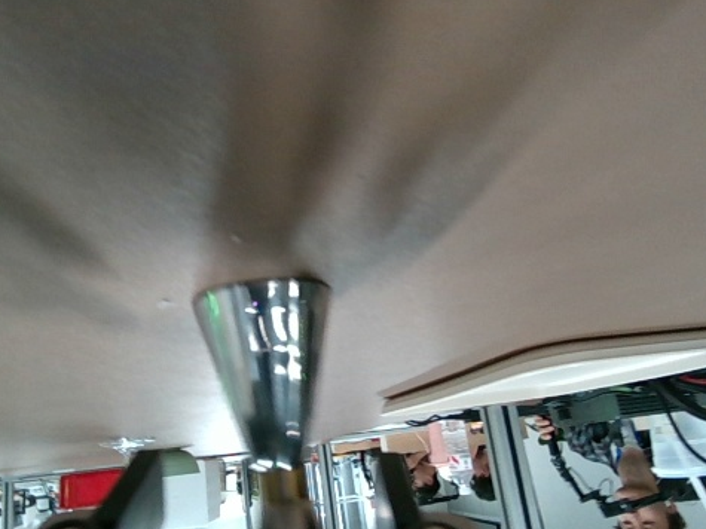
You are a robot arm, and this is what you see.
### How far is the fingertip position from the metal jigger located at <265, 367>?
1.7 in

